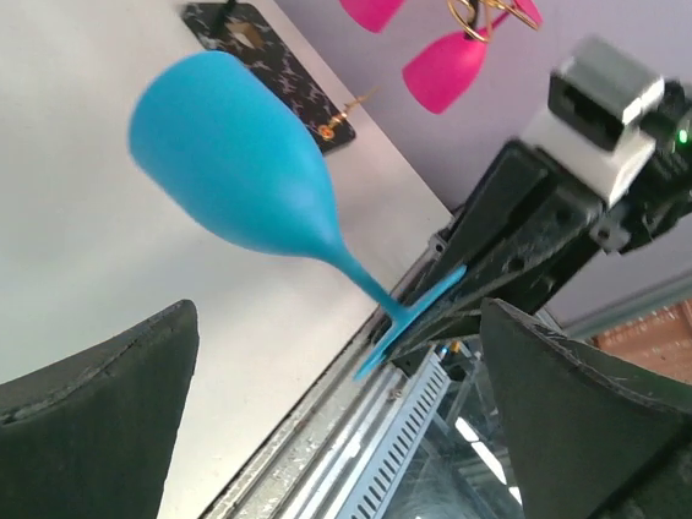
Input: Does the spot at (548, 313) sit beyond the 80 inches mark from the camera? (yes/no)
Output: no
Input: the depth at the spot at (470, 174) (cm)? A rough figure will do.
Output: 83 centimeters
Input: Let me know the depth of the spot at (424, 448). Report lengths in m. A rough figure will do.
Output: 0.52 meters
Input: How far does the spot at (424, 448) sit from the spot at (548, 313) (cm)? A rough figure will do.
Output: 45 centimeters
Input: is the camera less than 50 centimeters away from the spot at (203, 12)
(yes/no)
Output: no
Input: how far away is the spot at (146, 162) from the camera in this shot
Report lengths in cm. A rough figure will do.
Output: 24 centimeters
